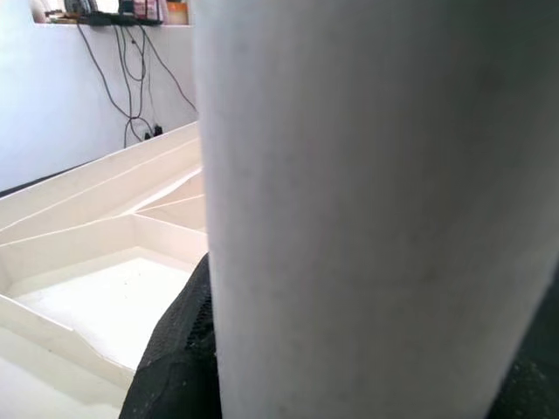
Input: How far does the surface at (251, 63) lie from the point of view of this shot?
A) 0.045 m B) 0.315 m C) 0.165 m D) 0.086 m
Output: A
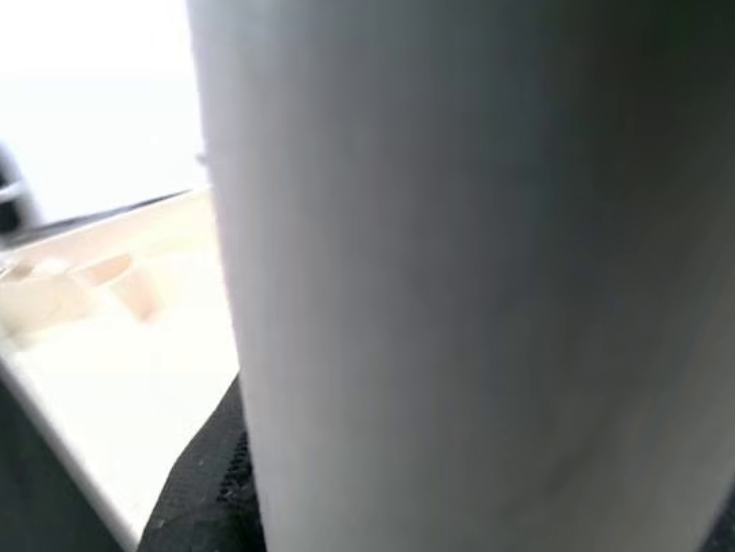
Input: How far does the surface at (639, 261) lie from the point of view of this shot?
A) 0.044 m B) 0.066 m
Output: A
